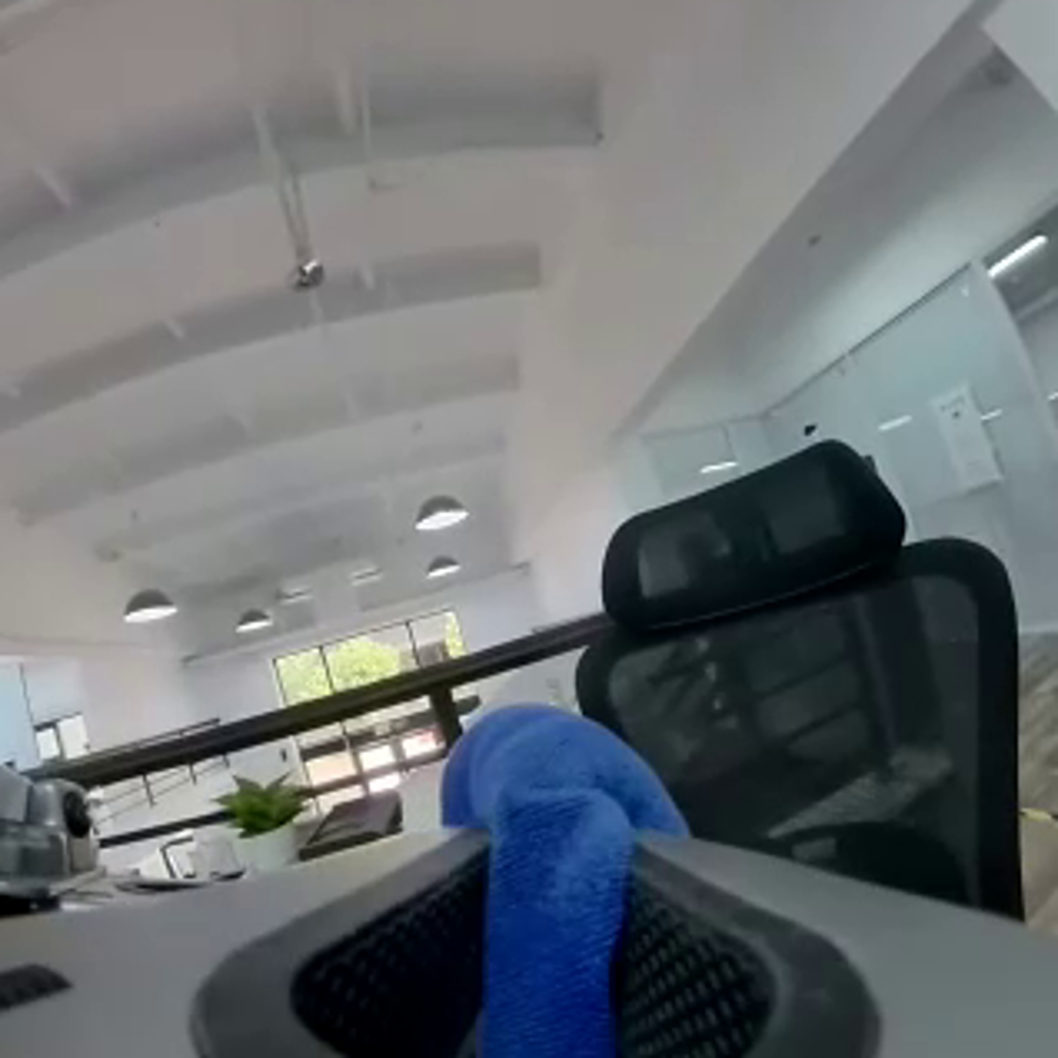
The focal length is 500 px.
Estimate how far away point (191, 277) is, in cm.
253.9
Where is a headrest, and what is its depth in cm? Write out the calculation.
Position in the image: (813, 520)
Opposite edges: (603, 588), (890, 493)
Span in pixels = sqrt((890 - 603)^2 + (588 - 493)^2) = 302 px
Physical span: about 34.4 cm
Distance from the camera = focal length * physical span / span in pixels = 500 * 34.4 / 302 = 57.0 cm
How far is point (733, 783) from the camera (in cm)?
55.9
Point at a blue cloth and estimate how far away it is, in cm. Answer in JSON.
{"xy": [563, 800], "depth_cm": 8.9}
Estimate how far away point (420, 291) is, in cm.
343.4
